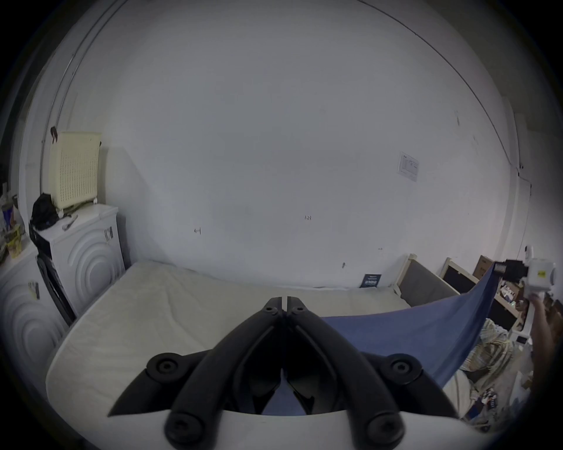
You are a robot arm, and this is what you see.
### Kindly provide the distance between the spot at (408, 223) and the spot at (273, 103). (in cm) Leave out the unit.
123.8

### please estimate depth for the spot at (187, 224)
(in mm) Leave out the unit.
931

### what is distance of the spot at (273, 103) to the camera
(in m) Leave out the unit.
0.770

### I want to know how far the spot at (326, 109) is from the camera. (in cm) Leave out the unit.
79.6

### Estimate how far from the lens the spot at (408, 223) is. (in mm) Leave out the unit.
1039

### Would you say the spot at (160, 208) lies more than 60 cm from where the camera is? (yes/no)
yes

